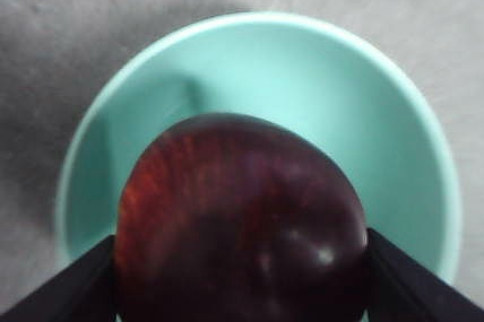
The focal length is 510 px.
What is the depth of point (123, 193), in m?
0.12
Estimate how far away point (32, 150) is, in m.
0.20
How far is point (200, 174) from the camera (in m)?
0.10
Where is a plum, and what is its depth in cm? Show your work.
Location: (241, 269)
Edges: (114, 250), (364, 250)
Span in pixels = 364 − 114 = 250 px
Real span ≈ 5.3 cm
Distance = focal length × real span ÷ span in pixels = 510 × 5.3 ÷ 250 = 10.8 cm
